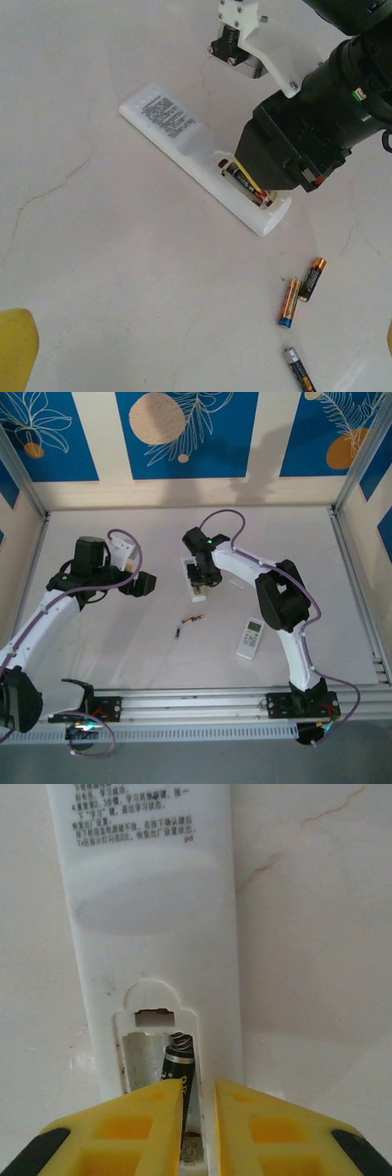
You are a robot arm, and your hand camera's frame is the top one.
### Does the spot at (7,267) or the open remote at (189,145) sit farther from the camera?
The open remote at (189,145) is deeper.

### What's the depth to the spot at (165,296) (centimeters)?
About 28.2 centimeters.

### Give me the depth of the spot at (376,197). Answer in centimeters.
37.1 centimeters or so.

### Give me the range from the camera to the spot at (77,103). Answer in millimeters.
The spot at (77,103) sits about 334 millimeters away.

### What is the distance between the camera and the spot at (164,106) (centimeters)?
Around 33.3 centimeters.

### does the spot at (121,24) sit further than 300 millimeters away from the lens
Yes

